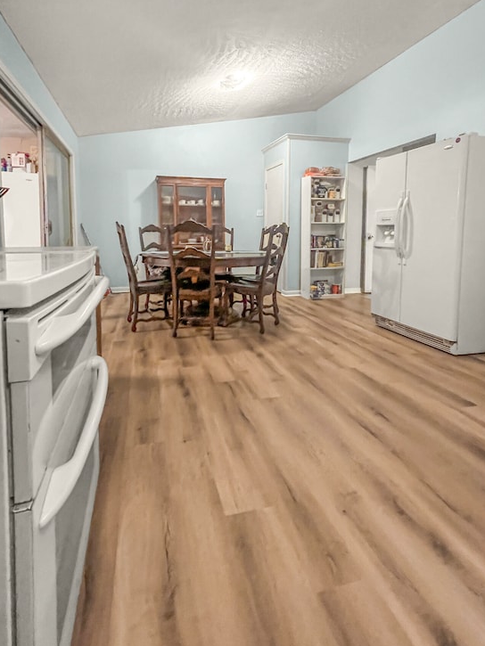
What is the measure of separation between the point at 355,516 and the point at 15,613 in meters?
1.13

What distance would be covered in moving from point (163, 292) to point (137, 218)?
9.41ft

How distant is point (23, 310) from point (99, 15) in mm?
2995

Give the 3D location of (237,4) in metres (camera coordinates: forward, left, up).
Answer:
(3.01, 0.04, 2.28)

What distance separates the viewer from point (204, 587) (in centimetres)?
116

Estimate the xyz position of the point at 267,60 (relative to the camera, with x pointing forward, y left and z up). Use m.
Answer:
(4.26, -0.25, 2.66)

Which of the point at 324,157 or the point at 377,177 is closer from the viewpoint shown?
the point at 377,177

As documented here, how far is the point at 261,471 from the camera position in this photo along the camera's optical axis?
1.72m

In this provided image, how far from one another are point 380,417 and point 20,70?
128 inches

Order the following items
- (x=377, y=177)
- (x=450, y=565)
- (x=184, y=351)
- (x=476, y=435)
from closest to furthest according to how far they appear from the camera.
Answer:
(x=450, y=565) < (x=476, y=435) < (x=184, y=351) < (x=377, y=177)

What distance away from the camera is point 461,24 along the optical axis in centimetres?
402

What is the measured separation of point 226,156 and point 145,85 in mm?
2697

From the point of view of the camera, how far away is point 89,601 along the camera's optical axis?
3.63ft

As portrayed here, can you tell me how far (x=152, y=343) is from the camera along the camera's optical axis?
3.68m

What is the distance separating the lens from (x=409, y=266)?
3788 mm

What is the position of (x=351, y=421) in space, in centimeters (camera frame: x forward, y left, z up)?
(216, -55, -50)

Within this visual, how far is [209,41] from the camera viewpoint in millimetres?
3522

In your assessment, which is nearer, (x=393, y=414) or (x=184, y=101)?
(x=393, y=414)

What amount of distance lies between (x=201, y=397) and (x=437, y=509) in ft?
4.51

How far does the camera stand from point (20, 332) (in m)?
0.54

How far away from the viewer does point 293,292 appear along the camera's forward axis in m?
6.44

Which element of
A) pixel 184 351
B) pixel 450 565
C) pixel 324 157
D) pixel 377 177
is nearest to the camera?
pixel 450 565
